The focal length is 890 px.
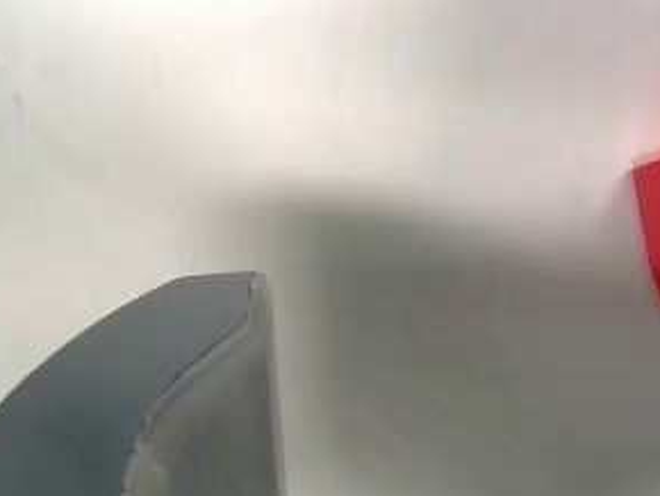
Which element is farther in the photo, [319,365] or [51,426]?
[319,365]

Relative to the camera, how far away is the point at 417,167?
0.651 feet

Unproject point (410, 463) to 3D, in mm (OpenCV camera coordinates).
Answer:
(22, 59, 243)

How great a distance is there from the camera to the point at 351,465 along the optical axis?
247 millimetres

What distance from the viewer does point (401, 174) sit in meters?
0.200

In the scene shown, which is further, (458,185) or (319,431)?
(319,431)

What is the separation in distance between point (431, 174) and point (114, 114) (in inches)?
2.85

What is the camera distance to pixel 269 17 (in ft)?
0.614

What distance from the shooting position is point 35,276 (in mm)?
232

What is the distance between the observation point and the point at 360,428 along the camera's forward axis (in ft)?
0.785

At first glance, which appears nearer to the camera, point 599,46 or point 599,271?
point 599,46

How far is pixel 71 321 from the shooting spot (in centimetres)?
23.7

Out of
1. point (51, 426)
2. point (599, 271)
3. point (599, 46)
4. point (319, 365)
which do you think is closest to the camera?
point (51, 426)

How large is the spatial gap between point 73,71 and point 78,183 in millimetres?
28

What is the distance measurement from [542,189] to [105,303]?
11.3 centimetres

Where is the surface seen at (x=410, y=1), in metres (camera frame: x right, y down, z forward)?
(0.015, -0.047, 0.181)

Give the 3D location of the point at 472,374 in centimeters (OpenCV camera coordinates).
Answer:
(3.5, 3.2, 22.4)

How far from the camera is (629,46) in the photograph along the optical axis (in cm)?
17.9

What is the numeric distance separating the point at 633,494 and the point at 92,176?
162 millimetres

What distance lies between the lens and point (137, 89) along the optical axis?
0.200m

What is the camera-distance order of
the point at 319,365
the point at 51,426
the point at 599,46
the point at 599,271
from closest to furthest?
1. the point at 51,426
2. the point at 599,46
3. the point at 599,271
4. the point at 319,365
